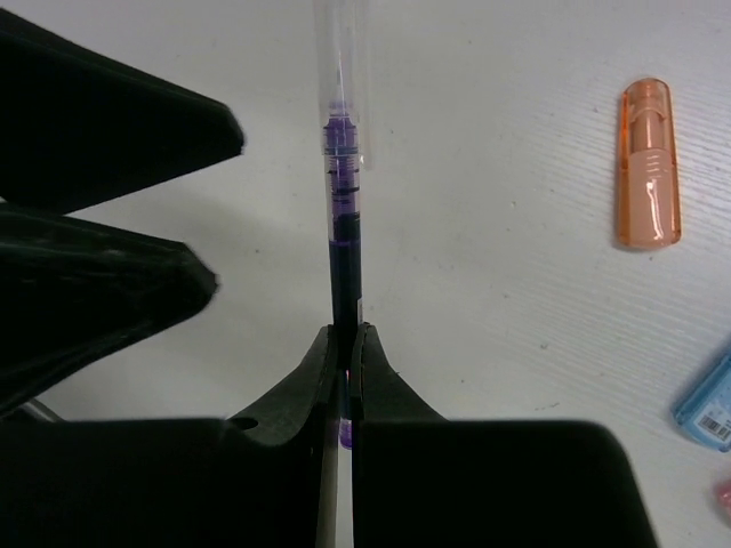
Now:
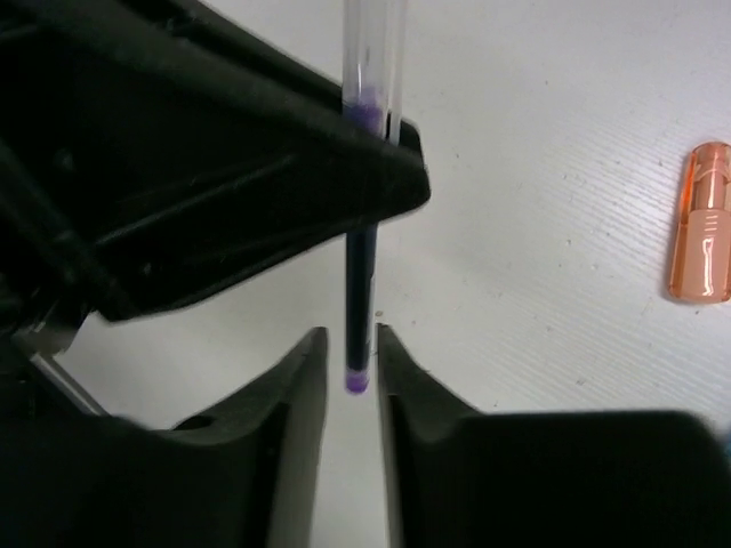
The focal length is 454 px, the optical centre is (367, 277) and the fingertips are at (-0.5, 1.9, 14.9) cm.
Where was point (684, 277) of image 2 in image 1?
[633, 224]
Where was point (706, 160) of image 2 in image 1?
[638, 99]
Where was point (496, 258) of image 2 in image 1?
[443, 231]
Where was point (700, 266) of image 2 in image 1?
[647, 210]
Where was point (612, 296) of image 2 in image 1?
[564, 253]
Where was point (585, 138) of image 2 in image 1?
[515, 93]
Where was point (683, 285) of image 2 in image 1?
[633, 233]
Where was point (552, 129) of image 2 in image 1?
[481, 89]
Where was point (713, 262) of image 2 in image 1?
[659, 204]
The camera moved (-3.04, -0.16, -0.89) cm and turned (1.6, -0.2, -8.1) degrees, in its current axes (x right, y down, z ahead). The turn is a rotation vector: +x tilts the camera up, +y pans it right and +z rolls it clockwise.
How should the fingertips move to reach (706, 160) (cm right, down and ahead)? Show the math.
In image 1: (638, 99)
Lens distortion: small
Corrected for the turn = (638, 99) rotated by (-1.6, 0.2, 8.1) degrees = (659, 153)
Shift in x = 659 - 706 = -47 px
Pixels from centre = 659 - 367 = 292 px
Depth = (focal length · move right - pixels from centre · move ahead) / shift = (454 · (-3.04) - 292 · (-0.89)) / (-47) = (-1380.16 - (-259.88)) / (-47) = -1120.28 / (-47) = 23.8 cm
Right of the camera ≈ 18.1 cm
Down from the camera ≈ -6.2 cm
Offset = (right, down, depth) - fingertips = (18.1, -6.2, 23.8) - (-0.5, 1.9, 14.9) = (18.6, -8.1, 8.9) cm
Between the fingers? no
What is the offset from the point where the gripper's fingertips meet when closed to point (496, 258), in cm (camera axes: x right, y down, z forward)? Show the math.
In image 1: (443, 231)
Lens distortion: small
Corrected for the turn = (443, 231) rotated by (-1.6, 0.2, 8.1) degrees = (449, 255)
Shift in x = 449 - 496 = -47 px
Pixels from centre = 449 - 367 = 82 px
Depth = (focal length · move right - pixels from centre · move ahead) / shift = (454 · (-3.04) - 82 · (-0.89)) / (-47) = (-1380.16 - (-72.98)) / (-47) = -1307.18 / (-47) = 27.8 cm
Right of the camera = (x - centre x) · depth / focal length = (496 - 367) · 27.8 / 454 = 7.9 cm
Down from the camera = (y - centre y) · depth / focal length = (258 - 277) · 27.8 / 454 = -1.2 cm
Offset = (right, down, depth) - fingertips = (7.9, -1.2, 27.8) - (-0.5, 1.9, 14.9) = (8.4, -3.1, 12.9) cm
Between the fingers? no
